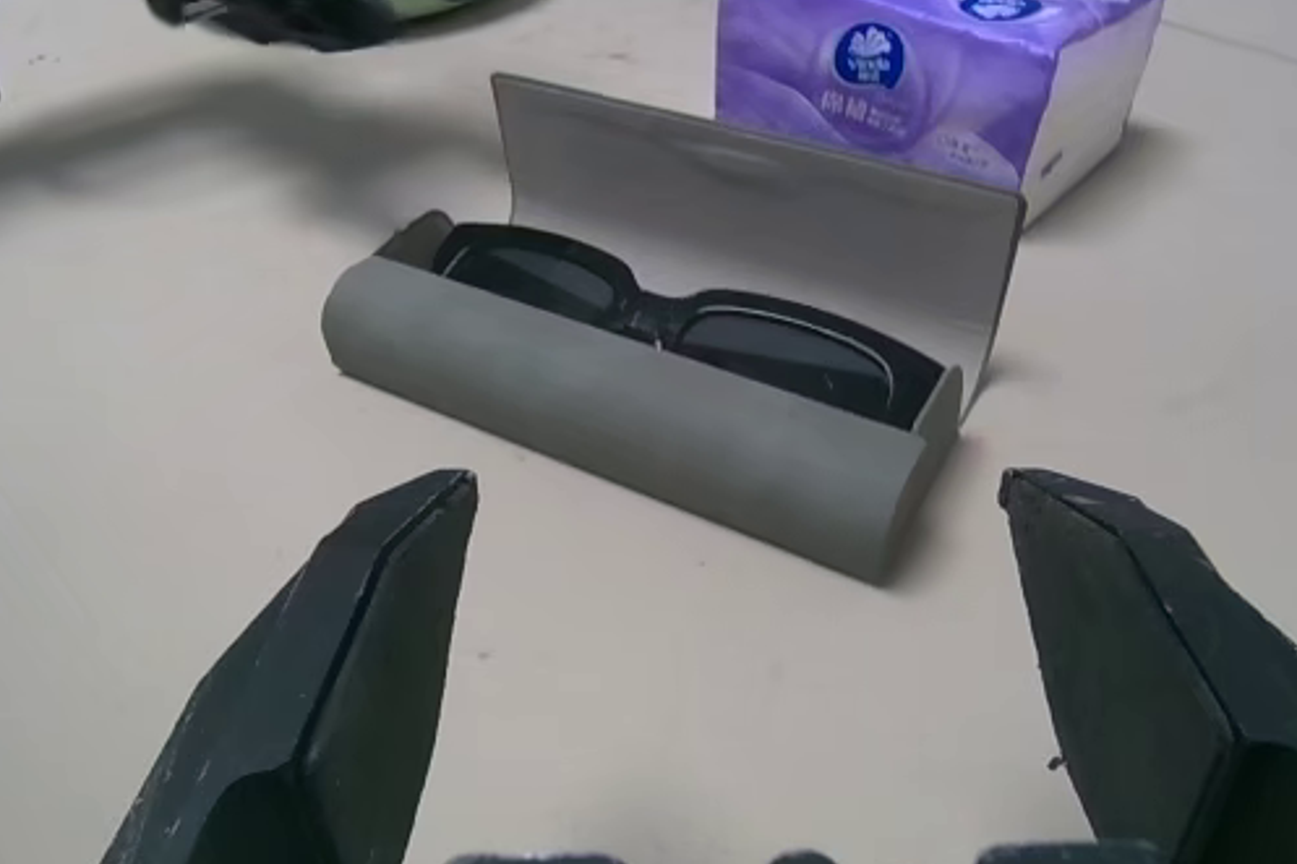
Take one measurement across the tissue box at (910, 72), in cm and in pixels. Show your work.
Real span ≈ 14.0 cm
Edges: (719, 45), (1130, 104)
Span in the image = √((1130 - 719)² + (104 - 45)²) = 415 px
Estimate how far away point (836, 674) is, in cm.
19.7
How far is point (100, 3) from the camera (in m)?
0.494
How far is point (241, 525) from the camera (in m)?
0.227
